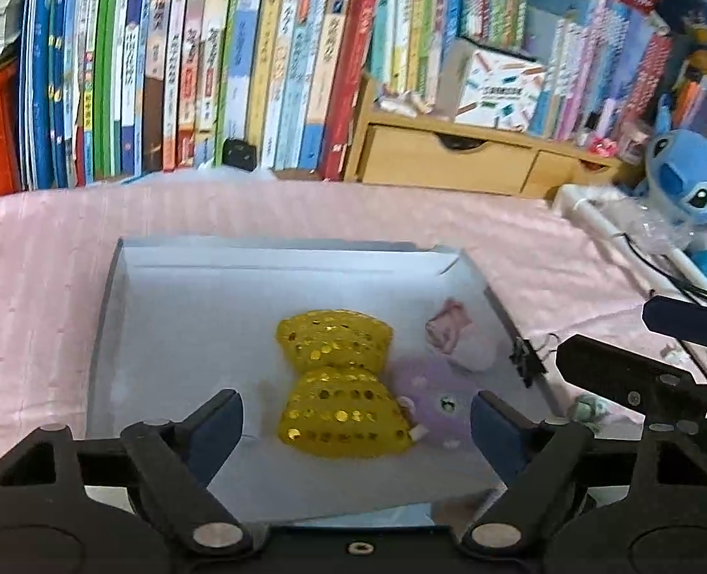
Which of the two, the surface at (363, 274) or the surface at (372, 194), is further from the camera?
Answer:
The surface at (372, 194).
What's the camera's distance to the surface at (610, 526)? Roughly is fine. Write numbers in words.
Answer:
Six centimetres.
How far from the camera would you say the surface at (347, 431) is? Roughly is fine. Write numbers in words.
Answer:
Twenty-six centimetres.
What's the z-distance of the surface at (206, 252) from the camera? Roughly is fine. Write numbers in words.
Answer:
Thirty-six centimetres.
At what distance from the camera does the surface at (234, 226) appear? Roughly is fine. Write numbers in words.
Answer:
Forty-three centimetres.
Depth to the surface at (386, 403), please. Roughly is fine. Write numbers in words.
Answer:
Twenty-seven centimetres.
